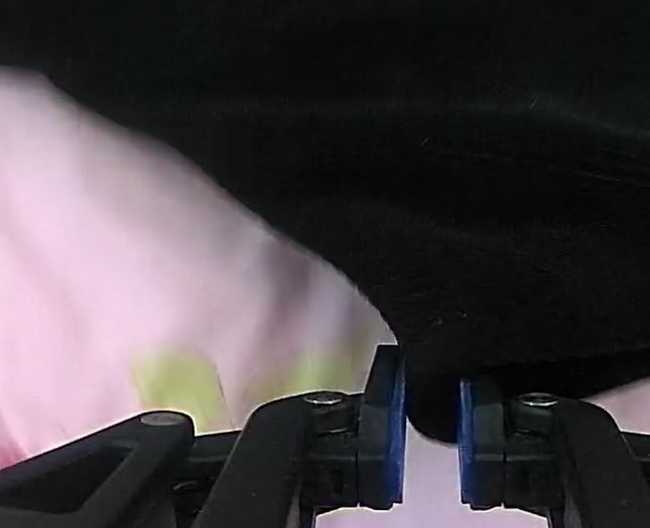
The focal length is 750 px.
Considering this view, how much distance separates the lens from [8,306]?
197 mm

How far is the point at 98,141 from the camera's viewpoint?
8.06 inches

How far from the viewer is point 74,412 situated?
188 millimetres

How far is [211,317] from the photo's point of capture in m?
0.194

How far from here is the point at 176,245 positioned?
0.199 meters

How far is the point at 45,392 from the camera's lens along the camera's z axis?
0.622ft

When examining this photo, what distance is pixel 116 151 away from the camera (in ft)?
0.668

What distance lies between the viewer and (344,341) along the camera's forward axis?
0.191m

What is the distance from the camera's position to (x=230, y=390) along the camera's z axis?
188 millimetres
